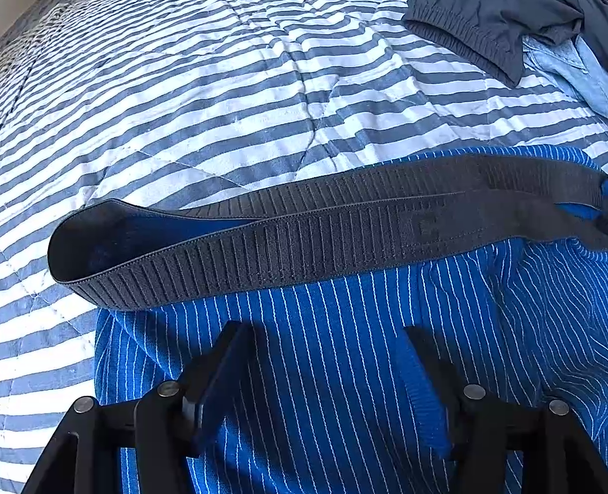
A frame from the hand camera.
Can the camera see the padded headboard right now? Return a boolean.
false
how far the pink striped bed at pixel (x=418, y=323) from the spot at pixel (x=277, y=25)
I don't see any pink striped bed in this image.
